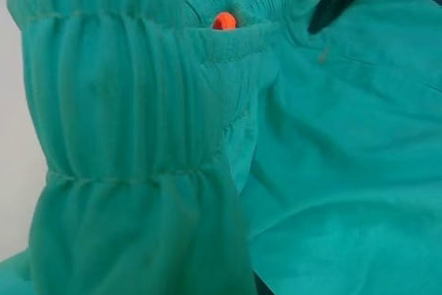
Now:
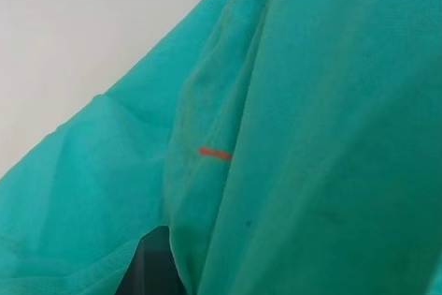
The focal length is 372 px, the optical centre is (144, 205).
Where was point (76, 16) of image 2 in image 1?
out of view
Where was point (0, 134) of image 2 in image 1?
out of view
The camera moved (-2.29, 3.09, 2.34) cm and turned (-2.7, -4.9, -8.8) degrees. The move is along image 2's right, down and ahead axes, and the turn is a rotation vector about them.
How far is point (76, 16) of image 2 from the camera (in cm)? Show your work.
In image 1: out of view, so can't triangulate
Estimated depth ≈ 22.9 cm
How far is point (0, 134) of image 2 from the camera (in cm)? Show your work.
In image 1: out of view, so can't triangulate
Estimated depth ≈ 20.1 cm
